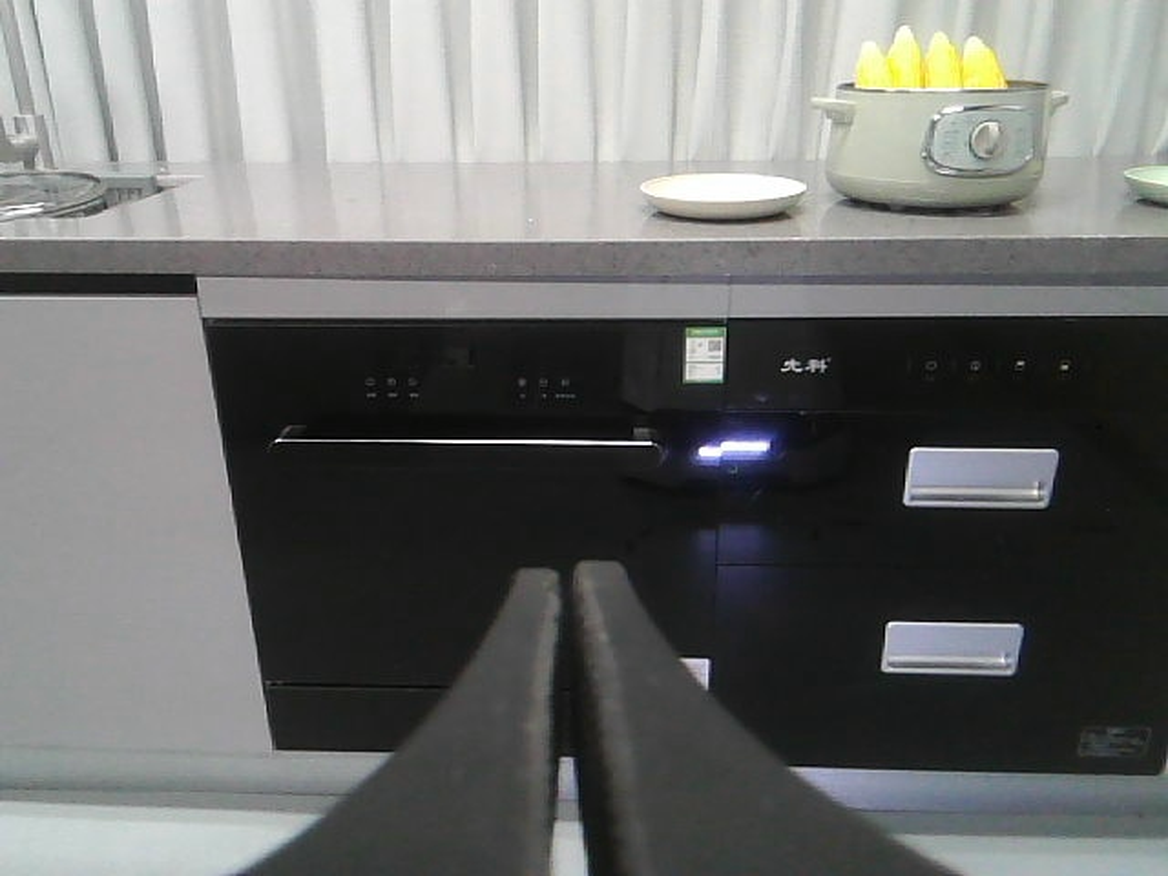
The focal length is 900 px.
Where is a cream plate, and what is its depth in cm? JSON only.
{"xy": [1150, 181], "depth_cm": 104.3}
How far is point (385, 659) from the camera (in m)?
1.170
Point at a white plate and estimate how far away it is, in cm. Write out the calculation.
Location: (716, 205)
Opposite edges: (645, 196), (802, 196)
Span in the image = 802 − 645 = 157 px
Actual span ≈ 17.6 cm
Depth = focal length × actual span / span in the image = 900 × 17.6 / 157 = 100.9 cm
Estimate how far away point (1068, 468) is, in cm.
102.6
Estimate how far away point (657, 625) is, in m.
1.132
